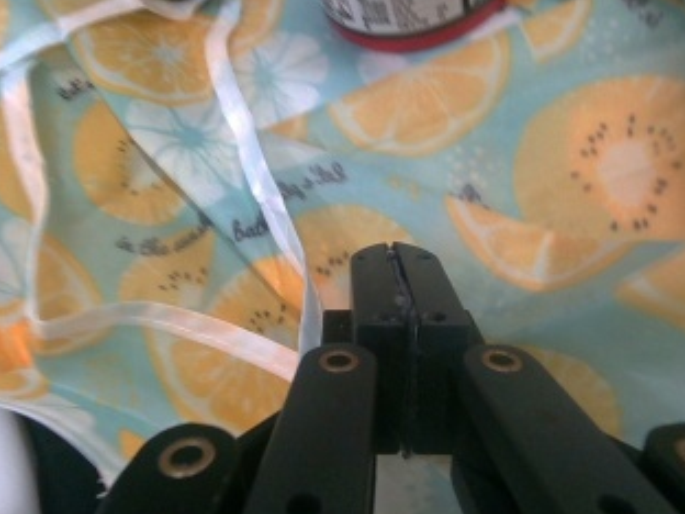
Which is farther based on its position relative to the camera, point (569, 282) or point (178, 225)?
point (178, 225)

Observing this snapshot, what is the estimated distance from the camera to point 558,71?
0.116m

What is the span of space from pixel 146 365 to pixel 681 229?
0.114 metres

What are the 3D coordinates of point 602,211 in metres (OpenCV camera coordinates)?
(0.057, -0.010, 0.102)

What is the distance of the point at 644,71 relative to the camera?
0.357 feet

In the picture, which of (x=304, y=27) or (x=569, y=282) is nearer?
(x=569, y=282)

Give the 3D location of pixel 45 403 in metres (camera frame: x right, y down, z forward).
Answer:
(-0.060, 0.029, 0.096)

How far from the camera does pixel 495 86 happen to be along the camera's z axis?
120 mm

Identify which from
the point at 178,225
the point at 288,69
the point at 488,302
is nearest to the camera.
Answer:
the point at 488,302

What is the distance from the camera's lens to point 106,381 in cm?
9.8

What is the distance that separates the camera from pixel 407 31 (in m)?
0.132

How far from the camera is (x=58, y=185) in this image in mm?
137

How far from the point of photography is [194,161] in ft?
0.441

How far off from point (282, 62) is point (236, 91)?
18mm

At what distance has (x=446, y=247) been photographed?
10.9cm

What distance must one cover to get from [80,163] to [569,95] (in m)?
0.134

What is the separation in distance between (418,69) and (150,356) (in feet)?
0.322

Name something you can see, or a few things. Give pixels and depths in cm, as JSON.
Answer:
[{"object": "jar", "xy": [402, 23], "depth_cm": 12.9}]
